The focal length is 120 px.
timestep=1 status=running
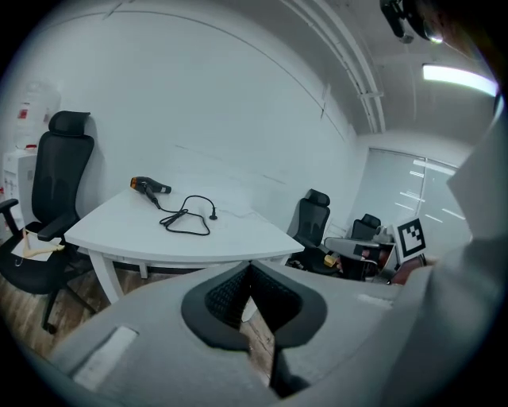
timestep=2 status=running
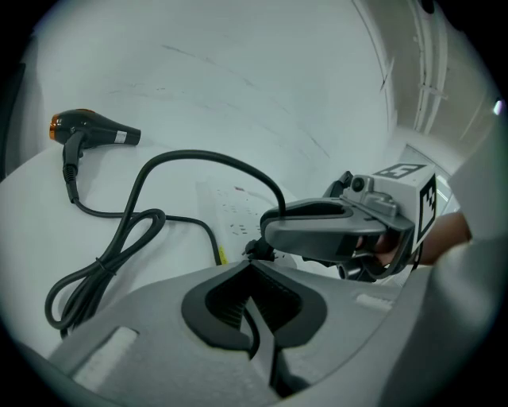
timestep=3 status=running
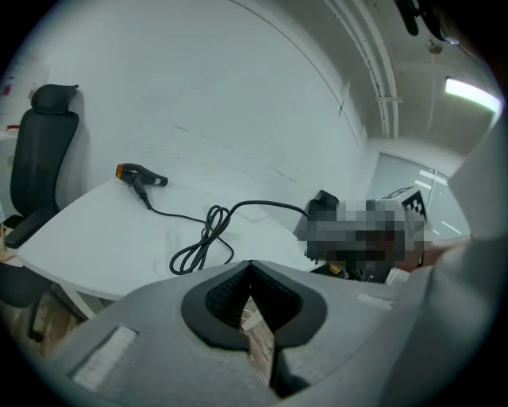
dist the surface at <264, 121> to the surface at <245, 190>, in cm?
about 49.3 cm
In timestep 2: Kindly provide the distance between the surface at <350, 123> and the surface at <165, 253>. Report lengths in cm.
about 116.4 cm
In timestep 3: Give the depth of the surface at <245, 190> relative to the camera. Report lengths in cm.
about 84.5 cm
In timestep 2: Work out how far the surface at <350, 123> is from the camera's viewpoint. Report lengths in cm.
about 63.5 cm
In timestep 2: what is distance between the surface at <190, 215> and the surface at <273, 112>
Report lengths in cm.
about 49.4 cm
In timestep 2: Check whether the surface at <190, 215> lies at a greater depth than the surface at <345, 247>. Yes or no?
yes
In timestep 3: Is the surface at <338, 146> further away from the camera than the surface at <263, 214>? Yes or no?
yes
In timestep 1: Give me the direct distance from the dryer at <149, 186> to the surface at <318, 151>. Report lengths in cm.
about 173.5 cm
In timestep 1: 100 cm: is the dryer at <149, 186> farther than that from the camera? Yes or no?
no
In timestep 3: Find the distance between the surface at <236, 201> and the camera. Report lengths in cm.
about 81.9 cm
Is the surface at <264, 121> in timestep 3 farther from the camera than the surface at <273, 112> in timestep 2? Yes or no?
yes
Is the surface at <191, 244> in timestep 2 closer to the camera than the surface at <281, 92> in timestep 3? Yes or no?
yes
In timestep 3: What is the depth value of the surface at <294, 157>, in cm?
about 94.9 cm
